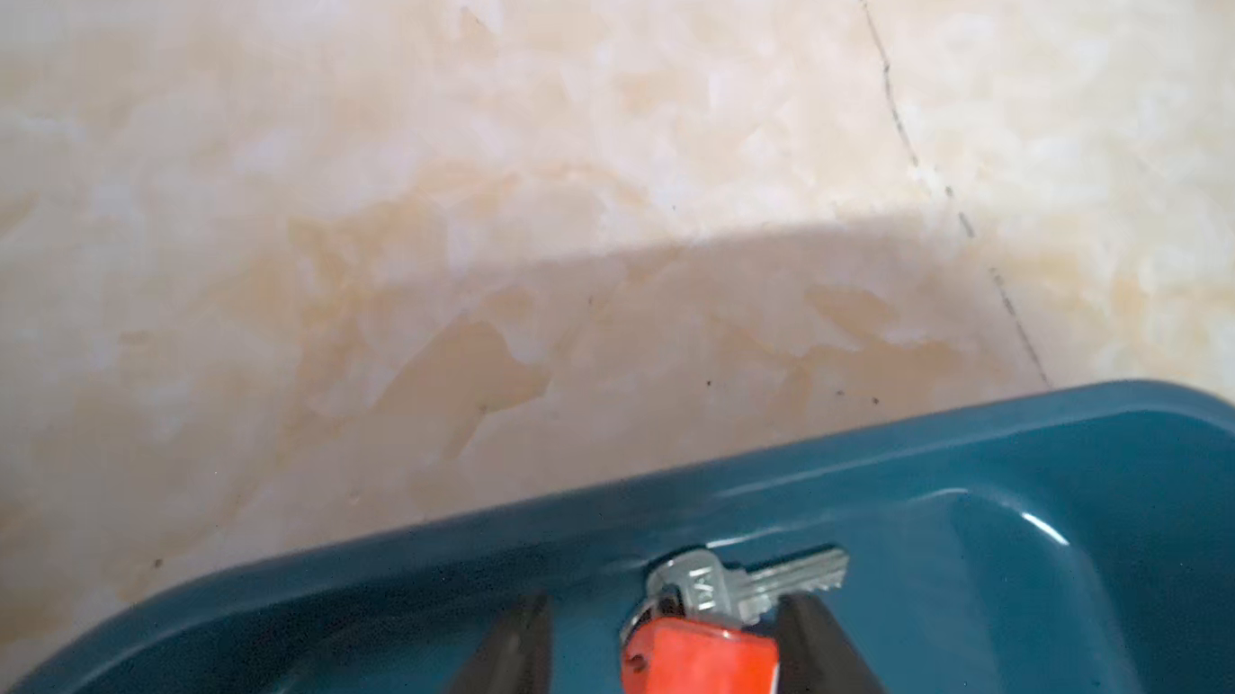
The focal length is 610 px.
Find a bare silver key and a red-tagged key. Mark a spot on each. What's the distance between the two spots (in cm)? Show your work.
Bare silver key: at (729, 594), depth: about 15.0 cm
Red-tagged key: at (698, 669), depth: about 14.0 cm
Offset in the image plane: about 1.4 cm
Depth offset = 15.0 - 14.0 = 1.0 cm
Straight-line distance = sqrt(offset in the image plane^2 + depth offset^2) = sqrt(1.4^2 + 1.0^2) = 1.7 cm
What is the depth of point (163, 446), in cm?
14.4
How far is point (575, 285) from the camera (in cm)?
17.3
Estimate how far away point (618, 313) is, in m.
0.172
